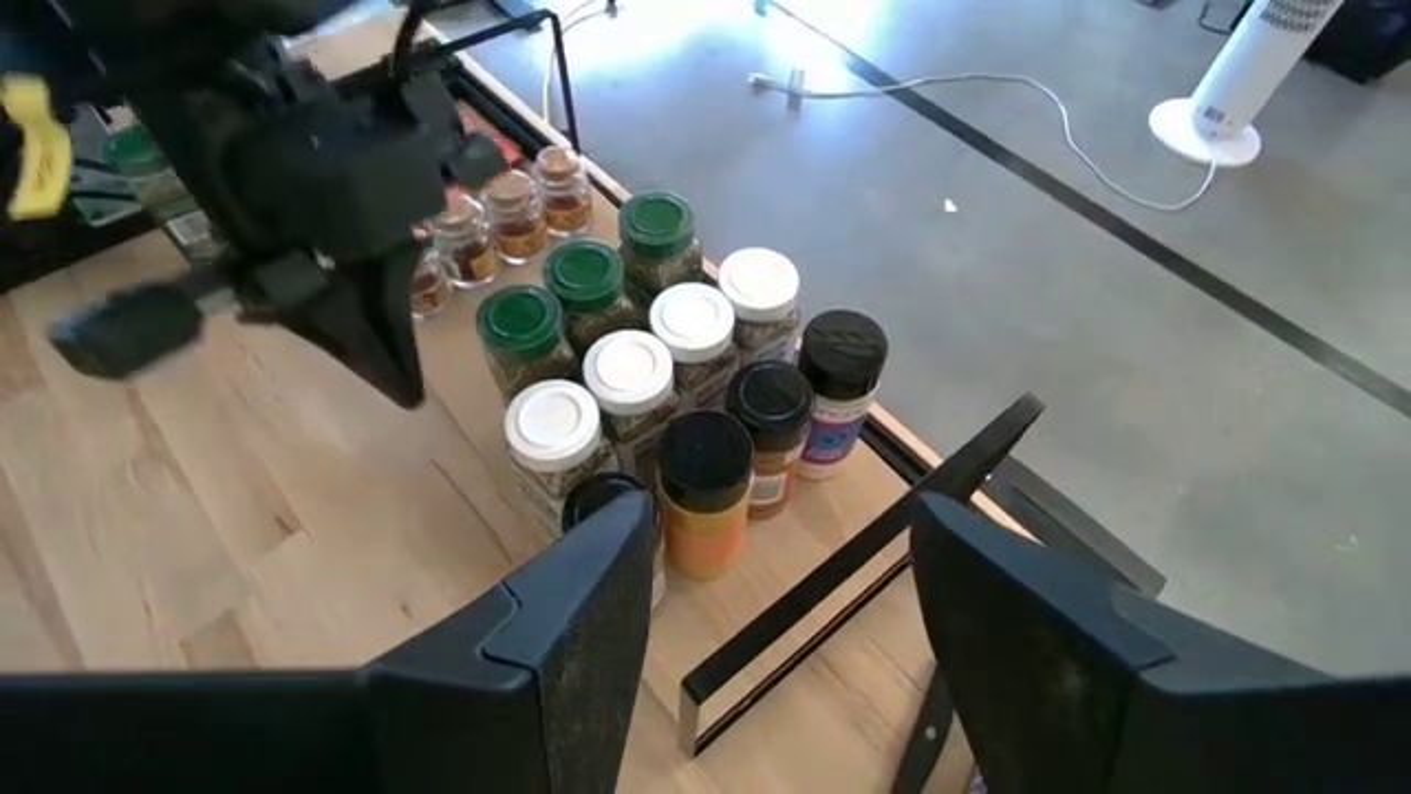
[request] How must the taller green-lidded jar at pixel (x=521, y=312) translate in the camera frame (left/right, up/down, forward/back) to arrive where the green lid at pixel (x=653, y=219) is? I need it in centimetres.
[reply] right by 6.7 cm; up by 5.8 cm; forward by 3.6 cm
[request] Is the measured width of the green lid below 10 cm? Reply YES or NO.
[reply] YES
